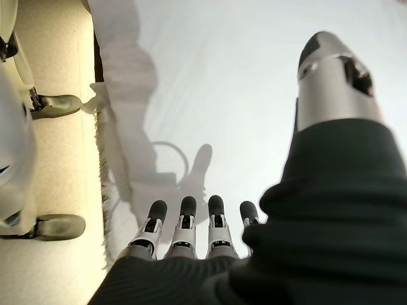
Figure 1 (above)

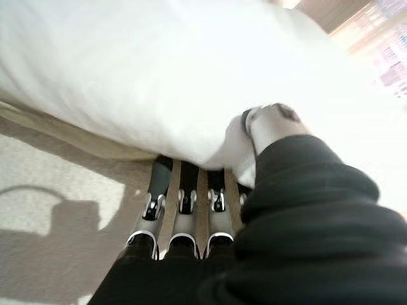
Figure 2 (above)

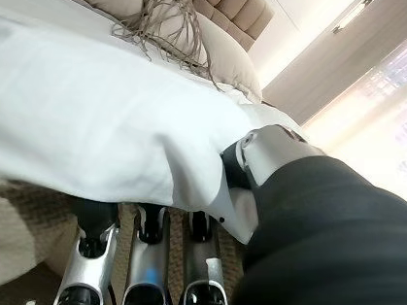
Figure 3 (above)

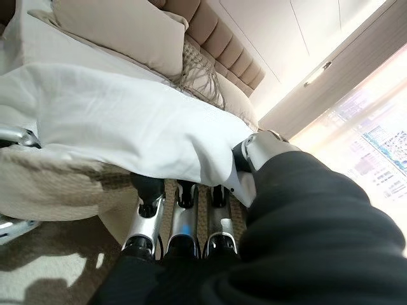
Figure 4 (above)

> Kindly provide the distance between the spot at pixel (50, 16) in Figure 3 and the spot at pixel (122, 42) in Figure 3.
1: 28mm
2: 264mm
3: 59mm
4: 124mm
2
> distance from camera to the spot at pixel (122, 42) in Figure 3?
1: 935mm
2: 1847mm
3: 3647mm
1
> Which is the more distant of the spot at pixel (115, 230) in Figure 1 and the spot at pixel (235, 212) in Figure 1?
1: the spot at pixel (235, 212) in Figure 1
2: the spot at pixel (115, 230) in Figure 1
2
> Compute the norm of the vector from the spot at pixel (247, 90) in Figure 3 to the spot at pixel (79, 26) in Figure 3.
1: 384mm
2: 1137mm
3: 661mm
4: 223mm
2
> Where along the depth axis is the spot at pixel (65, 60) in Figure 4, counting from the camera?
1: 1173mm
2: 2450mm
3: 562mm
3
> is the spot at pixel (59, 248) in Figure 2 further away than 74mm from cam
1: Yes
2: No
1
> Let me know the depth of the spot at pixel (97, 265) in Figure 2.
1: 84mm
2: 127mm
2
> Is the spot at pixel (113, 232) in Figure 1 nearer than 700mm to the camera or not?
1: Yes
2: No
1
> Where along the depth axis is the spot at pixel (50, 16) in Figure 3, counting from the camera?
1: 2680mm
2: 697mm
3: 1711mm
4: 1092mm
2
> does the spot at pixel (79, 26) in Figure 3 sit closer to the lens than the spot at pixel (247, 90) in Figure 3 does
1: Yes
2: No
1
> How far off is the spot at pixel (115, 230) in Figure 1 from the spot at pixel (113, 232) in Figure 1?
4mm.
